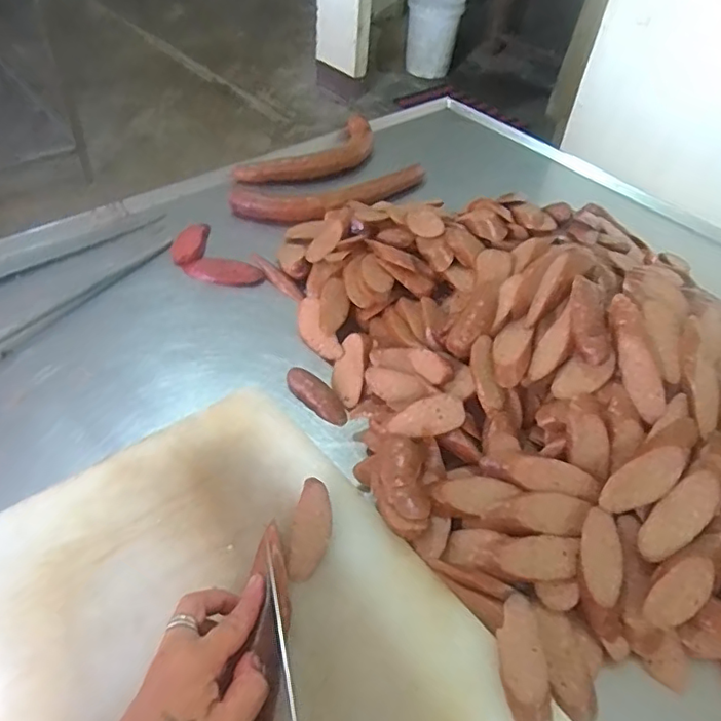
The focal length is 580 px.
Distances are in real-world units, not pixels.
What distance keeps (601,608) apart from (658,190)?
2.342 metres

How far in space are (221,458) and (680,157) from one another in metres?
2.383

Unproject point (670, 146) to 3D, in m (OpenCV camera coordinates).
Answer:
(1.209, -0.836, 2.268)

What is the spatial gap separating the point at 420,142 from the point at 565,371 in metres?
0.772

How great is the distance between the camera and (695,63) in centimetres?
209.5

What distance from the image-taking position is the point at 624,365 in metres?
0.497

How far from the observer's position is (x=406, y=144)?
1.135 metres

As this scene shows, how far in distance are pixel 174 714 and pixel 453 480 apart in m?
0.271

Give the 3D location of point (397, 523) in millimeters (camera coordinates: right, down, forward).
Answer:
(30, 132, 470)

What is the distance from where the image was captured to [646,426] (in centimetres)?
48.9

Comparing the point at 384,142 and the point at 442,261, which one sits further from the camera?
the point at 384,142

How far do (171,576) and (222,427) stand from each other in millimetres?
143

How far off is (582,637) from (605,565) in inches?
2.34

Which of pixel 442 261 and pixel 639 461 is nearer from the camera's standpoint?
pixel 639 461

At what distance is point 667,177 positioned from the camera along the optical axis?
2322 millimetres

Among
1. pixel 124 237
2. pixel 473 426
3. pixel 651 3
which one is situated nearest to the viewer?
pixel 473 426

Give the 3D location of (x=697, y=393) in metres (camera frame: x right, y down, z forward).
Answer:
(0.286, 0.028, 0.492)

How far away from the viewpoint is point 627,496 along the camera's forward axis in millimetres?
468

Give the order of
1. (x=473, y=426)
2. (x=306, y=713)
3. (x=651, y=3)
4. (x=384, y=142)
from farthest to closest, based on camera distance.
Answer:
(x=651, y=3) → (x=384, y=142) → (x=473, y=426) → (x=306, y=713)

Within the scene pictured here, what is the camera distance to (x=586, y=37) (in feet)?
7.278

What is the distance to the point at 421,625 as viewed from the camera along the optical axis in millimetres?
437

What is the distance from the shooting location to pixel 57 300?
674 millimetres

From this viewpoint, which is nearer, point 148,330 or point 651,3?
point 148,330
